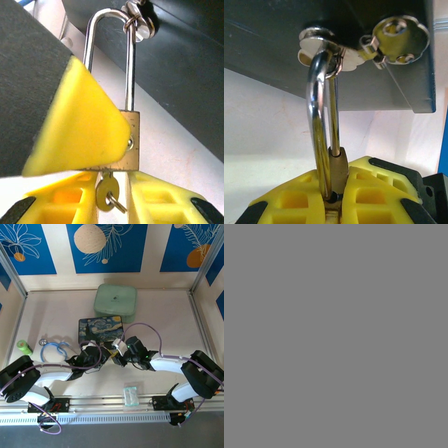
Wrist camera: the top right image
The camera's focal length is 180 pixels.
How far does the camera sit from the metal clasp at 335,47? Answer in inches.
2.1 inches
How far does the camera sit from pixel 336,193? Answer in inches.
2.7 inches
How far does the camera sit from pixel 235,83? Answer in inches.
4.5 inches
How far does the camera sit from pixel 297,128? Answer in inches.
6.7 inches
